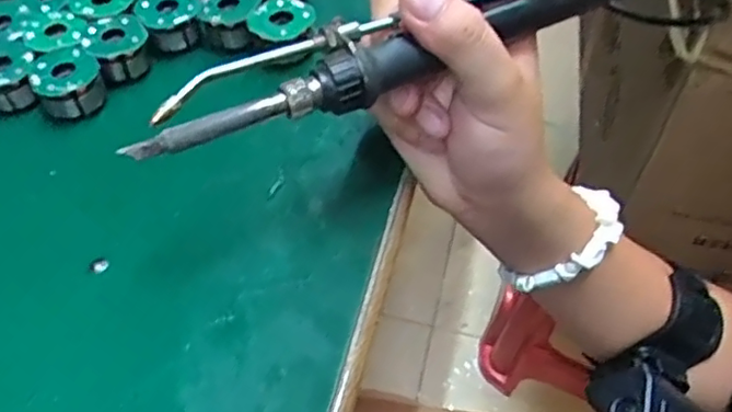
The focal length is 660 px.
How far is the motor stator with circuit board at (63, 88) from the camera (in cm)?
32.1
